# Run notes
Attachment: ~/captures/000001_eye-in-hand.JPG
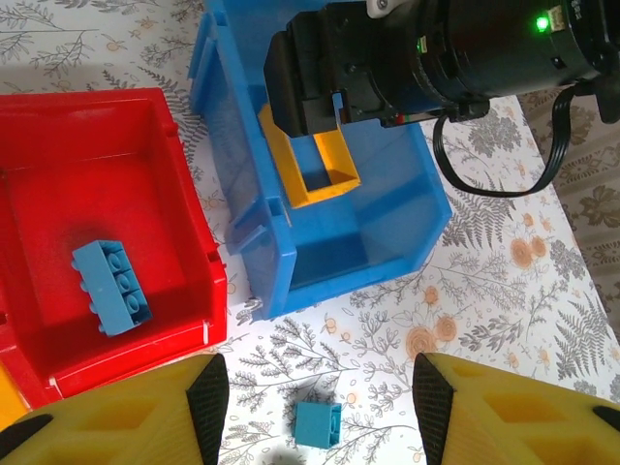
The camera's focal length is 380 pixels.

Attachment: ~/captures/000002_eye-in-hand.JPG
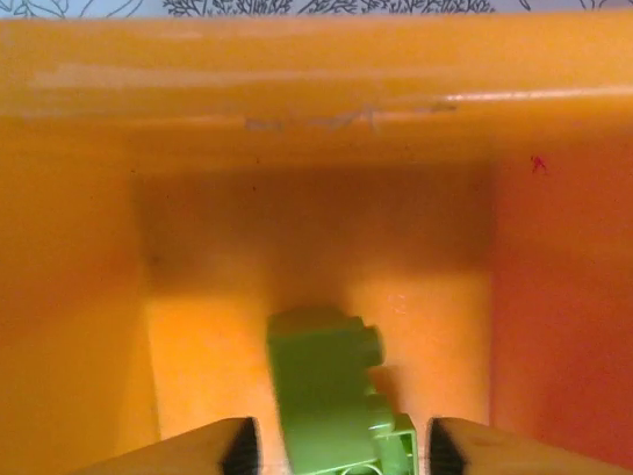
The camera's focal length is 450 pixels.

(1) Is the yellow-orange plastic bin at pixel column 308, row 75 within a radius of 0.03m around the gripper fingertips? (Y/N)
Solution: N
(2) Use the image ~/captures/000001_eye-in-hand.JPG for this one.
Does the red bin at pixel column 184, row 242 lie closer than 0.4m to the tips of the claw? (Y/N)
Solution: Y
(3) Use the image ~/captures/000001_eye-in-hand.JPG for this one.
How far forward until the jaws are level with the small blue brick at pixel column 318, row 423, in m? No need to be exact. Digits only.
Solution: 0.13
